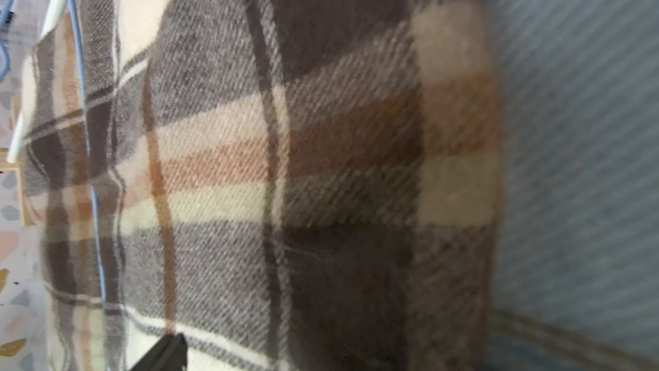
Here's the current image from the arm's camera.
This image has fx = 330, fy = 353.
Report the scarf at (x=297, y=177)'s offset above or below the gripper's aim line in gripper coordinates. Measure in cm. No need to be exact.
Up 4 centimeters.
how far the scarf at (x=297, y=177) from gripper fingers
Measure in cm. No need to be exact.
Approx. 5 centimeters.
